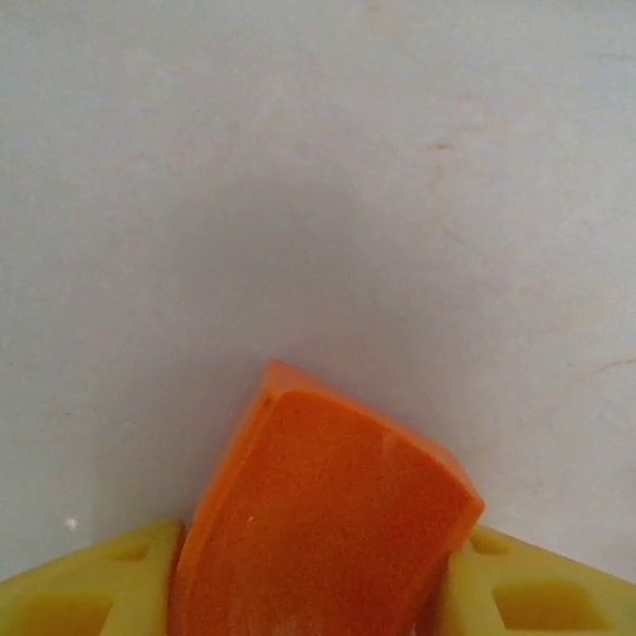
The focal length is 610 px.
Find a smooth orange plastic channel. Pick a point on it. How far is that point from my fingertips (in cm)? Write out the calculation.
Where the fingertips would meet: pixel (304, 552), depth ≈ 9.4 cm
Smooth orange plastic channel: pixel (332, 516), depth ≈ 7.5 cm
Ahead = object depth − fingertip depth = 7.5 − 9.4 = -1.9 cm
Right of the fingertips ≈ 0.3 cm
Down from the fingertips ≈ -1.1 cm
Total distance = √(ahead² + right² + down²) = √((-1.9)² + 0.3² + (-1.1)²) = 2.2 cm
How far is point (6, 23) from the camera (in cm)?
8.7
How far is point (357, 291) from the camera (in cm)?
9.5
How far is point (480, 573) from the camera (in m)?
0.072
